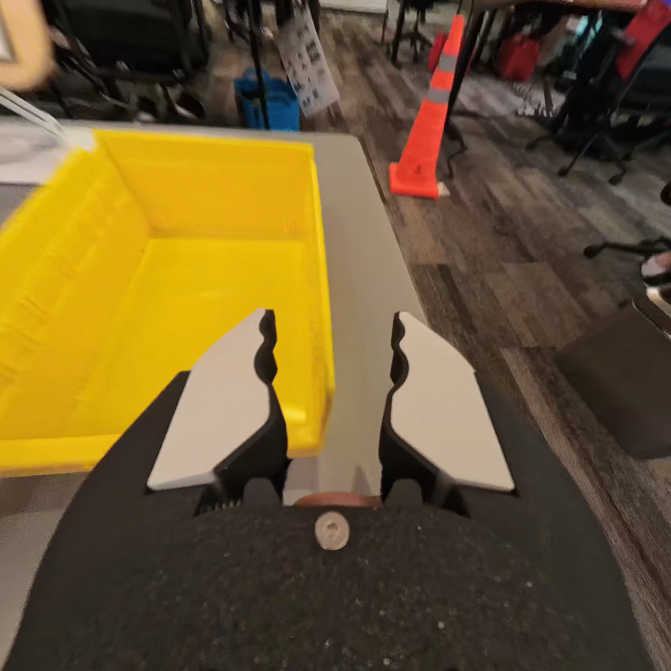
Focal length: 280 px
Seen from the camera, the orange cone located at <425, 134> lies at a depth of 152.8 cm.
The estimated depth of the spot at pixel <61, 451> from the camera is 15.5 cm.
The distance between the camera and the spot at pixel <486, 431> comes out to 7.1 cm.
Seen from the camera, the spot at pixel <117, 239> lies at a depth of 28.5 cm.
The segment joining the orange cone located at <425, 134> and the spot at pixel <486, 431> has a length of 188.9 cm.
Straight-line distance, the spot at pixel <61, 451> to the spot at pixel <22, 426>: 5.7 cm.
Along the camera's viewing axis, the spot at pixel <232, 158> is 29.7 cm out.
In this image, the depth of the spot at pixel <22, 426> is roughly 18.1 cm.
